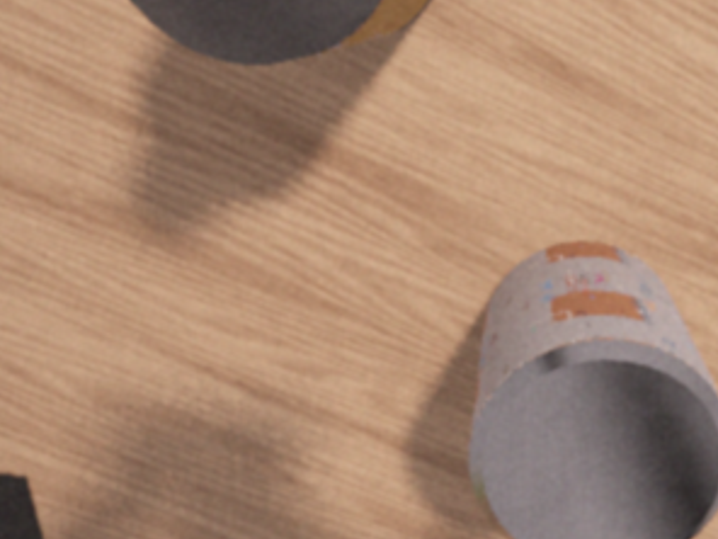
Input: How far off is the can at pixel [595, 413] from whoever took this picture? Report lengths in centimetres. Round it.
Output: ~22 centimetres.
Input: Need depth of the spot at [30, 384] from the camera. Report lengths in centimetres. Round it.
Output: ~38 centimetres.
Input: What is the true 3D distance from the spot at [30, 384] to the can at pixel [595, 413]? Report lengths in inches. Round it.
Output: ~10 inches.
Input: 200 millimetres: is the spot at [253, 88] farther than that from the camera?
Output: Yes.
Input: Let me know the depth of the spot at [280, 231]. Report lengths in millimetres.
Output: ~339 millimetres.
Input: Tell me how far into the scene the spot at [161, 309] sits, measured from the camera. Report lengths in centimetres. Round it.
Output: ~36 centimetres.
